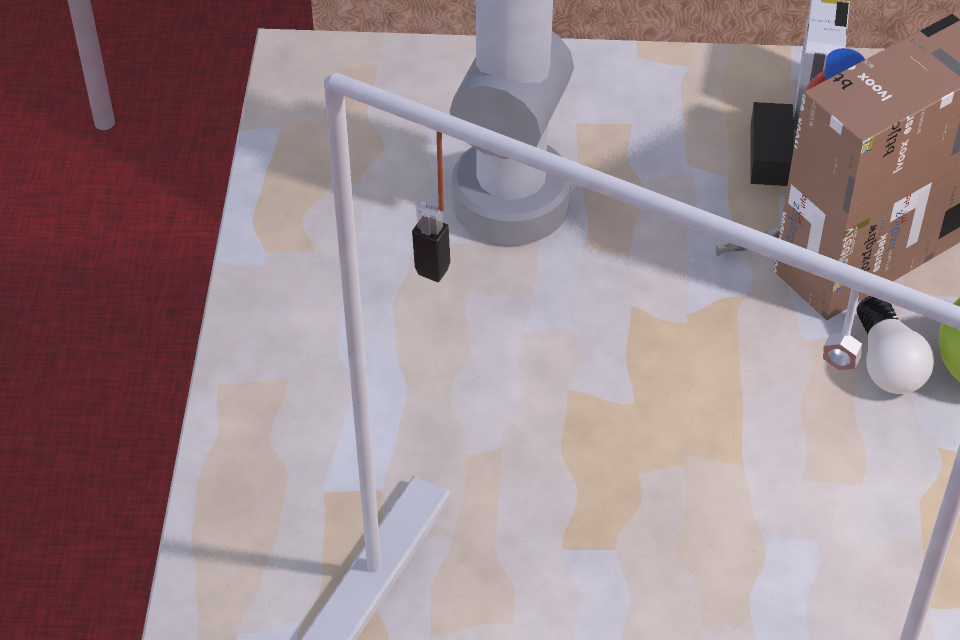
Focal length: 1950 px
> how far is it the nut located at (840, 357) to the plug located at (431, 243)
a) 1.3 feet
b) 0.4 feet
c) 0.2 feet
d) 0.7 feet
d
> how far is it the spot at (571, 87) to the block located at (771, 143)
0.6 feet
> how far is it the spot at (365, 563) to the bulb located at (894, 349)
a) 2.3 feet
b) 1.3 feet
b
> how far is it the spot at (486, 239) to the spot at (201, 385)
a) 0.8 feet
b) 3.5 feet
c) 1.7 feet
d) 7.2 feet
a
